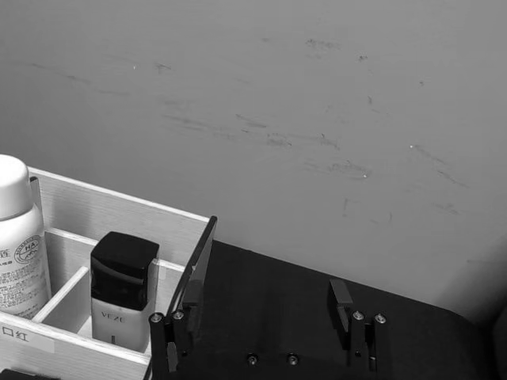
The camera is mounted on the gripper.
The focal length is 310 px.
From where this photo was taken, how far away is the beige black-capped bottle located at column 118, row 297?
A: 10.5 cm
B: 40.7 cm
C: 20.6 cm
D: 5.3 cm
C: 20.6 cm
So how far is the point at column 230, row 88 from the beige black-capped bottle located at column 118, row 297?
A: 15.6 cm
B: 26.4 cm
B: 26.4 cm
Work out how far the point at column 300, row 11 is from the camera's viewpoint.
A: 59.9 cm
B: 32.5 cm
B: 32.5 cm
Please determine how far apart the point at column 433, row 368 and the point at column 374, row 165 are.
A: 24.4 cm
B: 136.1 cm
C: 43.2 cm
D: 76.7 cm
A: 24.4 cm
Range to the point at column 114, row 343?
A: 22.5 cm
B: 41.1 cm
A: 22.5 cm
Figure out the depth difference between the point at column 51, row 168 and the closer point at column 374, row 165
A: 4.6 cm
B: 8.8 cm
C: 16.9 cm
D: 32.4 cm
B: 8.8 cm
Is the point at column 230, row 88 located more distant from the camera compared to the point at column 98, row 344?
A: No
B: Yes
B: Yes
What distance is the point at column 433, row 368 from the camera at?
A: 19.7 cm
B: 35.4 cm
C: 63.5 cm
B: 35.4 cm
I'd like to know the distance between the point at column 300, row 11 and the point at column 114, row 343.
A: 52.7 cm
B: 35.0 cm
B: 35.0 cm
